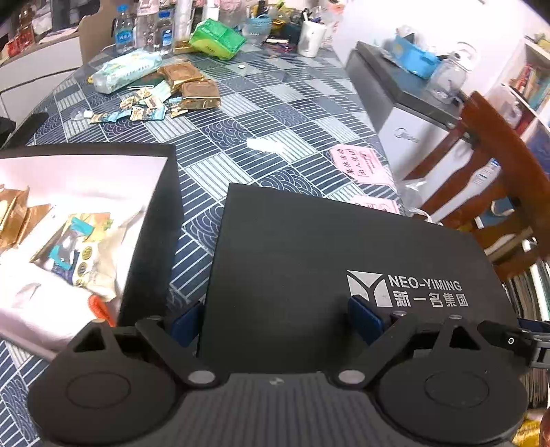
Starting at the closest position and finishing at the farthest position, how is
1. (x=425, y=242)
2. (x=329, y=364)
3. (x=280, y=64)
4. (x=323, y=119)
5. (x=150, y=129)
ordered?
(x=329, y=364) → (x=425, y=242) → (x=150, y=129) → (x=323, y=119) → (x=280, y=64)

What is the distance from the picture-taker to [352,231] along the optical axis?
0.639 ft

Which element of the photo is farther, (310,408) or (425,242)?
(425,242)

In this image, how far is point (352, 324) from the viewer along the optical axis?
0.451ft

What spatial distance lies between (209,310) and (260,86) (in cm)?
53.2

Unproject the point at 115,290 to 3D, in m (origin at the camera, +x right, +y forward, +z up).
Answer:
(-0.154, 0.209, -0.047)

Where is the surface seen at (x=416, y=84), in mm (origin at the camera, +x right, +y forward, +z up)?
(464, 636, 517)

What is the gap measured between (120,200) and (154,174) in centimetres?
6.1

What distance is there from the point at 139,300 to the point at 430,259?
23.7 centimetres

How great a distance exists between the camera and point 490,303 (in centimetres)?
17.8

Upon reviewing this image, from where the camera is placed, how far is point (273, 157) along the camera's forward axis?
383 millimetres

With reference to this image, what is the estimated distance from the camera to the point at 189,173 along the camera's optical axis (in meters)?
0.336

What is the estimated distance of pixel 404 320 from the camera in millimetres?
90

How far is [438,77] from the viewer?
0.582 metres

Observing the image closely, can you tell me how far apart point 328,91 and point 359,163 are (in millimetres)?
270

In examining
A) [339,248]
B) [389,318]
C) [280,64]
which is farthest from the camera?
[280,64]

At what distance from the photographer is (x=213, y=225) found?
0.303 m

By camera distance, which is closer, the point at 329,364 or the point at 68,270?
the point at 329,364

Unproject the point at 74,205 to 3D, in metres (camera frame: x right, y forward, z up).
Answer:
(-0.236, 0.230, 0.042)

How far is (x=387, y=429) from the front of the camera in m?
0.039

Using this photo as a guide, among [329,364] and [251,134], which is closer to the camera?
[329,364]

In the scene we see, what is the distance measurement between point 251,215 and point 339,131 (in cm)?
37.0

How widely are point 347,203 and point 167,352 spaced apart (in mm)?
187
